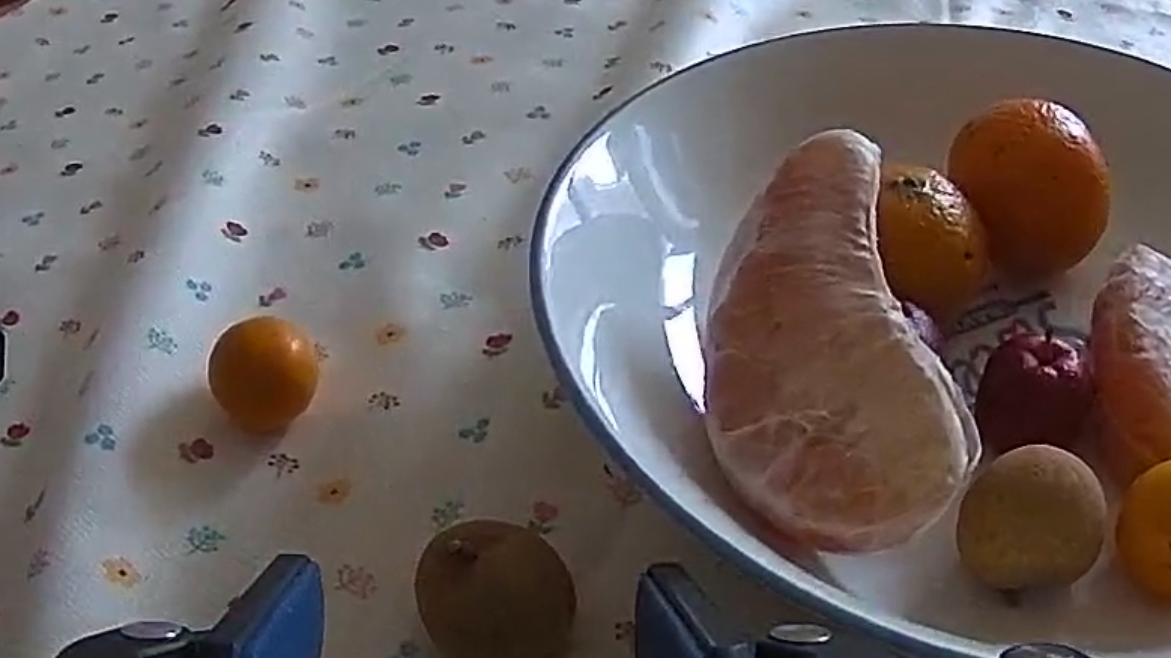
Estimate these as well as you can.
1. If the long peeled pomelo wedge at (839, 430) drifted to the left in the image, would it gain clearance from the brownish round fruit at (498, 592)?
no
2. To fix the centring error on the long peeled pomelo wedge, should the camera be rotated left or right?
right
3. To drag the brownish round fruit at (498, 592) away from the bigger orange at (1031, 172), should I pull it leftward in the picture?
yes
